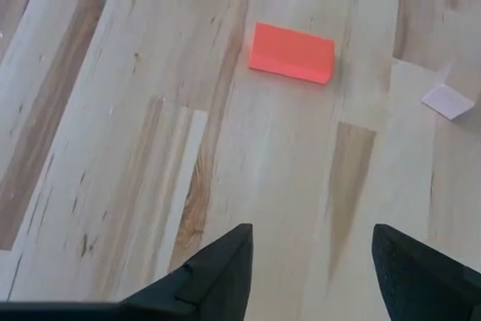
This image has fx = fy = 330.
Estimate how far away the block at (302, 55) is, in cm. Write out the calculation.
Real size ≈ 6.0 cm
Edges: (252, 44), (333, 62)
Size in pixels = √((333 - 252)² + (62 - 44)²) = 83 px
Distance from the camera = focal length × real size / size in pixels = 330 × 6.0 / 83 = 23.9 cm
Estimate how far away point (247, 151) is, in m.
0.23
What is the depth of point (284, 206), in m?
0.23
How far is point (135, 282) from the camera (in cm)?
19.7
